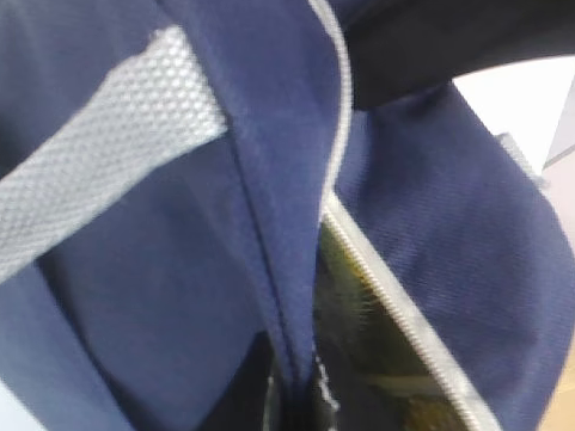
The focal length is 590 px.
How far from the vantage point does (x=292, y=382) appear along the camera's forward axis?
95mm

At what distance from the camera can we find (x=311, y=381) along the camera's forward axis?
0.314 ft

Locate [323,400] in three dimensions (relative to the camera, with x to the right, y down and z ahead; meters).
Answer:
(0.005, 0.028, 0.089)

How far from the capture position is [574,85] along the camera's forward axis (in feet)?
2.877

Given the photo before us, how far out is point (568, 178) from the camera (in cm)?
103.9

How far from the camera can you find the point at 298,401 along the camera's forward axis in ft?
0.309

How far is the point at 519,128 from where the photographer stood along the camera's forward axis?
0.525 m

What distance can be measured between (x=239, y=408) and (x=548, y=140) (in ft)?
1.696

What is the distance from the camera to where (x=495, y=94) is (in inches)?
20.79

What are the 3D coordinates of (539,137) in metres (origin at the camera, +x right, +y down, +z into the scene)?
(0.225, -0.069, 0.530)

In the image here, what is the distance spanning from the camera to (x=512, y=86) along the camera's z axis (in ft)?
1.781

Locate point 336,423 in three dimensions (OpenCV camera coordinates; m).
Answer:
(0.007, 0.029, 0.083)

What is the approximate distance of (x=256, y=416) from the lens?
0.084 m
